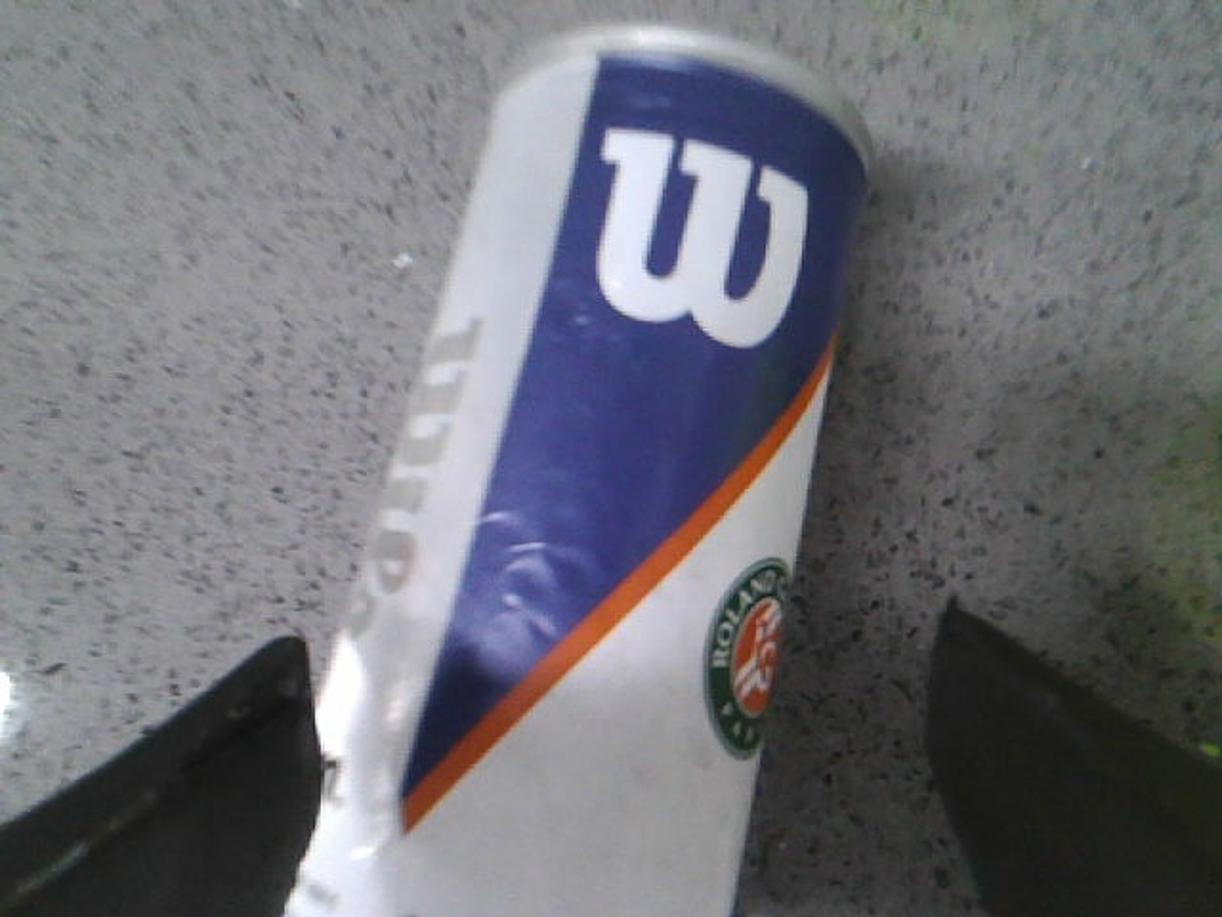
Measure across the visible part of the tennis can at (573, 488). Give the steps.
Actual span ≈ 6.6 cm
Endpoints: (395, 455), (800, 531)
Span in the image = √((800 - 395)² + (531 - 455)²) = 412 px
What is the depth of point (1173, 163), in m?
0.20
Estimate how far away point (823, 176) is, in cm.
15.5
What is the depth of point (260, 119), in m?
0.26
